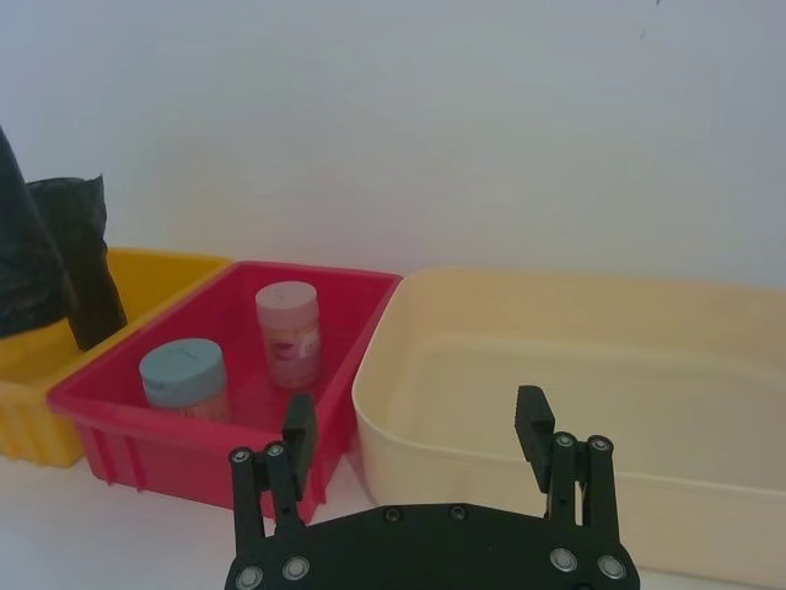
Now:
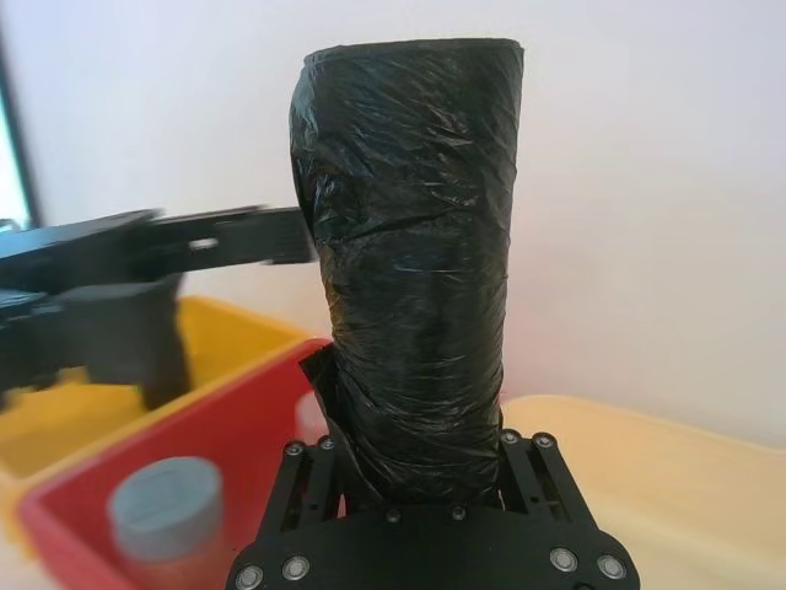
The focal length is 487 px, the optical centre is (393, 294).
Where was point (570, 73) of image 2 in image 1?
[423, 18]
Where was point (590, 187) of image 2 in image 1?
[447, 107]
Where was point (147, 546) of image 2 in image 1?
[183, 394]
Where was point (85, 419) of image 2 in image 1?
[29, 370]
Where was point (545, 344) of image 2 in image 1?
[430, 236]
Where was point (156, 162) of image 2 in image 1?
[23, 122]
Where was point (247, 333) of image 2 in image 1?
[173, 269]
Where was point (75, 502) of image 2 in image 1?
[90, 397]
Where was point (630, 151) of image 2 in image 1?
[473, 77]
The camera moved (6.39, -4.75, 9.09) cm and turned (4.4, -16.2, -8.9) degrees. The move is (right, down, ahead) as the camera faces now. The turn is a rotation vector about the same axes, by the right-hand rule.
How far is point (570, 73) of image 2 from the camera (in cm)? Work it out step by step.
Same point in image 1: (423, 18)
Lens distortion: small
Without the rotation = (423, 18) rotated by (-4.4, 16.2, 8.9) degrees = (605, 67)
Disparity in x = 605 - 570 = 35 px
Pixels from centre = 605 - 393 = 212 px
Depth = (focal length * move right - pixels from centre * move ahead) / disparity = (487 * 6.39 - 212 * 9.09) / 35 = (3111.93 - 1927.08) / 35 = 1184.85 / 35 = 33.9 cm
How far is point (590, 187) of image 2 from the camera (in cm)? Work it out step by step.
Same point in image 1: (447, 107)
Lens distortion: small
Without the rotation = (447, 107) rotated by (-4.4, 16.2, 8.9) degrees = (619, 157)
Disparity in y = 157 - 187 = -30 px
Pixels from centre = 157 - 294 = -137 px
Depth = (focal length * move down - pixels from centre * move ahead) / disparity = (487 * (-4.75) - (-137) * 9.09) / (-30) = (-2313.25 - (-1245.33)) / (-30) = -1067.92 / (-30) = 35.6 cm
